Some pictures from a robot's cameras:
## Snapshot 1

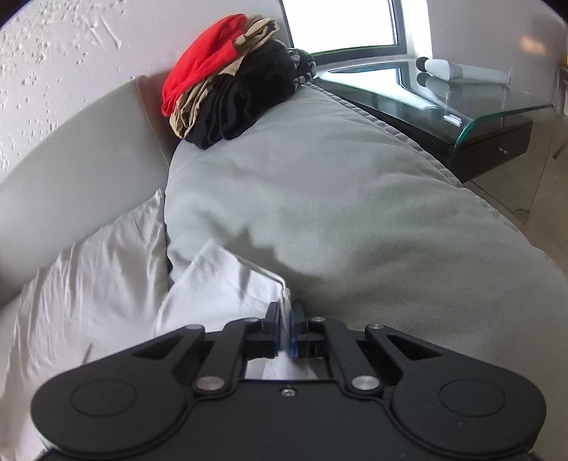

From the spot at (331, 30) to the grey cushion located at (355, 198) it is 78.0 cm.
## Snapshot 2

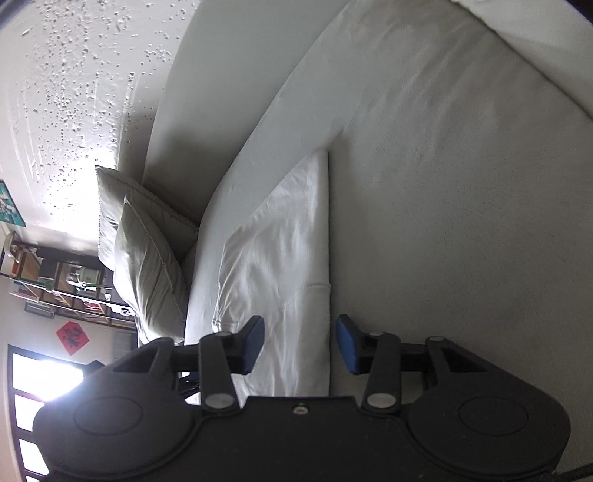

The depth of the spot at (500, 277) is 8.8 cm.
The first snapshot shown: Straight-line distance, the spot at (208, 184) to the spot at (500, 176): 94.1 cm.
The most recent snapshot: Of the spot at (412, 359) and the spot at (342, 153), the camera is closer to the spot at (412, 359).
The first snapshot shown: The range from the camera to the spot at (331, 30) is 61.6 cm.
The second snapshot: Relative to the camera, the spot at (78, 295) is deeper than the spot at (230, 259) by 110.2 cm.
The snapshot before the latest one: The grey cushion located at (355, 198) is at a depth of 18.1 cm.
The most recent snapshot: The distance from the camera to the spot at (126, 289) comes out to 98.6 cm.
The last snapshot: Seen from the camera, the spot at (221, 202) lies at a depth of 57.4 cm.
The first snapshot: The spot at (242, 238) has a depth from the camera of 20.5 cm.
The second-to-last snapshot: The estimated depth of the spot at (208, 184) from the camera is 27.8 cm.
